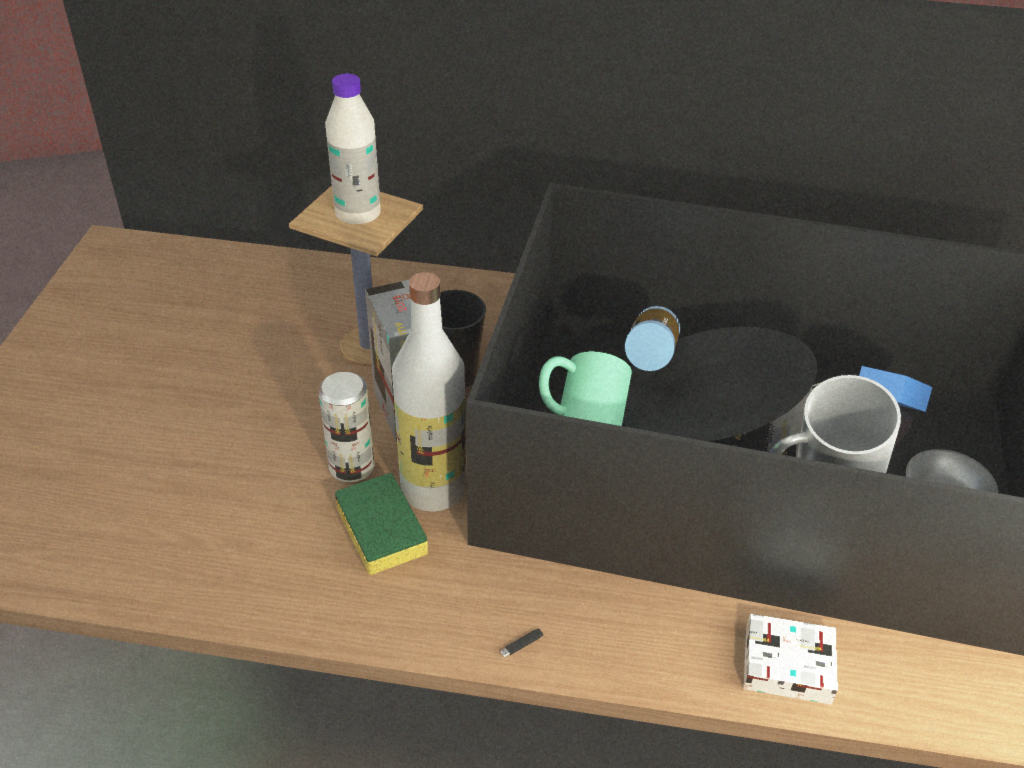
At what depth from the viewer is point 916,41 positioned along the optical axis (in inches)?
53.39

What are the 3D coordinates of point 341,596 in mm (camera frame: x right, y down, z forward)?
(-181, 225, 1161)

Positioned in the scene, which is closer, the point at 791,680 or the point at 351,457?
the point at 791,680

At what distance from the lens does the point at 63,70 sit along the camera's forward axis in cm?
316.9

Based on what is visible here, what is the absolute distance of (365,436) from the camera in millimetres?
1236

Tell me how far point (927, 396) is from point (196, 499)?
83.8 cm

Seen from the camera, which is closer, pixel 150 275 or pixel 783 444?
pixel 783 444

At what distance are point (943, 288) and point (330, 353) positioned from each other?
0.770 m

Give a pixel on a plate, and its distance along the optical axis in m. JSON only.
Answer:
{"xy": [721, 384], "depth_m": 1.230}

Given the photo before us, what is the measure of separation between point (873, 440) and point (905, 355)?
30.1cm

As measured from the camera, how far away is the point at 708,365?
4.171 ft

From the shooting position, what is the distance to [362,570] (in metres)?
1.186

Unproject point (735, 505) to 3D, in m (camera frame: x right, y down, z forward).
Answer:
(0.219, 0.119, 1.073)

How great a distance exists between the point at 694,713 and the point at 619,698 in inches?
2.91

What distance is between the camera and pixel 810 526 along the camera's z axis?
1068 millimetres

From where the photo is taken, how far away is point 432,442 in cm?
117.0

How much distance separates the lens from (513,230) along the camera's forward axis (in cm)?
164.6
